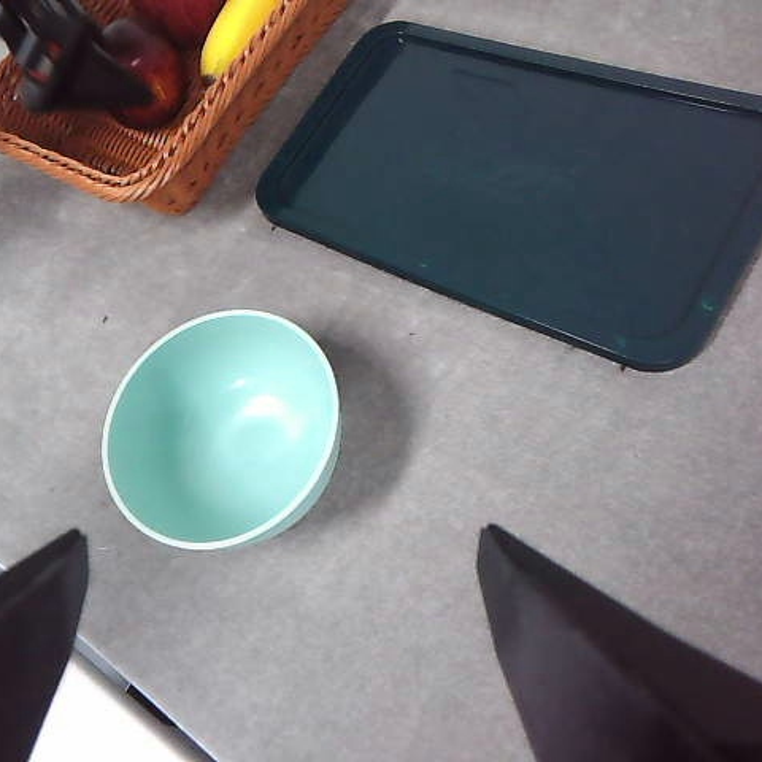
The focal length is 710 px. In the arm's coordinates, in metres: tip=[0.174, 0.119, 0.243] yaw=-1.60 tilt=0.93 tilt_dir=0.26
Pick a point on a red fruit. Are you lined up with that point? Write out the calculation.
Red fruit: pixel (130, 43)
Going straight down, the gripper lands at: (466, 688)
Offset right in the picture ≈ -0.160 m
Offset up in the picture ≈ 0.386 m
Picture right, in the arm's axes = (cos(yaw), sin(yaw)) = (cos(-1.60), sin(-1.60)) = (-0.029, -1.000)
Picture up, in the arm's axes = (-sin(yaw), cos(yaw)) = (1.000, -0.029)
Move = offset right × picture right + offset up × picture up = -0.160 × (-0.029, -1.000) + 0.386 × (1.000, -0.029) = (0.391, 0.149) m
Target = tip + move = (0.174, 0.119) + (0.391, 0.149) = (0.565, 0.268) m
Length of the move = √(0.391² + 0.149²) = 0.418 m
Lined up (within 0.02 m)? 0.418 ≥ 0.02, so no
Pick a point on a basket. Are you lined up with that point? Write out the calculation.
Basket: pixel (162, 167)
Going straight down, the gripper lands at: (466, 688)
Offset right in the picture ≈ -0.130 m
Offset up in the picture ≈ 0.271 m
Picture right, in the arm's axes = (cos(yaw), sin(yaw)) = (cos(-1.60), sin(-1.60)) = (-0.029, -1.000)
Picture up, in the arm's axes = (-sin(yaw), cos(yaw)) = (1.000, -0.029)
Move = offset right × picture right + offset up × picture up = -0.130 × (-0.029, -1.000) + 0.271 × (1.000, -0.029) = (0.275, 0.122) m
Target = tip + move = (0.174, 0.119) + (0.275, 0.122) = (0.449, 0.241) m
Length of the move = √(0.275² + 0.122²) = 0.301 m
Lined up (within 0.02 m)? 0.301 ≥ 0.02, so no
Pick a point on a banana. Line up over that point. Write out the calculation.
Banana: pixel (226, 48)
Going straight down, the gripper lands at: (466, 688)
Offset right in the picture ≈ -0.098 m
Offset up in the picture ≈ 0.370 m
Picture right, in the arm's axes = (cos(yaw), sin(yaw)) = (cos(-1.60), sin(-1.60)) = (-0.029, -1.000)
Picture up, in the arm's axes = (-sin(yaw), cos(yaw)) = (1.000, -0.029)
Move = offset right × picture right + offset up × picture up = -0.098 × (-0.029, -1.000) + 0.370 × (1.000, -0.029) = (0.373, 0.087) m
Target = tip + move = (0.174, 0.119) + (0.373, 0.087) = (0.547, 0.206) m
Length of the move = √(0.373² + 0.087²) = 0.383 m
Already lined up (within 0.02 m)? 0.383 ≥ 0.02, so no
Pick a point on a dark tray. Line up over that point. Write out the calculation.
Dark tray: pixel (589, 202)
Going straight down, the gripper lands at: (466, 688)
Offset right in the picture ≈ 0.092 m
Offset up in the picture ≈ 0.232 m
Picture right, in the arm's axes = (cos(yaw), sin(yaw)) = (cos(-1.60), sin(-1.60)) = (-0.029, -1.000)
Picture up, in the arm's axes = (-sin(yaw), cos(yaw)) = (1.000, -0.029)
Move = offset right × picture right + offset up × picture up = 0.092 × (-0.029, -1.000) + 0.232 × (1.000, -0.029) = (0.229, -0.099) m
Target = tip + move = (0.174, 0.119) + (0.229, -0.099) = (0.403, 0.020) m
Length of the move = √(0.229² + (-0.099)²) = 0.249 m
Already lined up (within 0.02 m)? 0.249 ≥ 0.02, so no
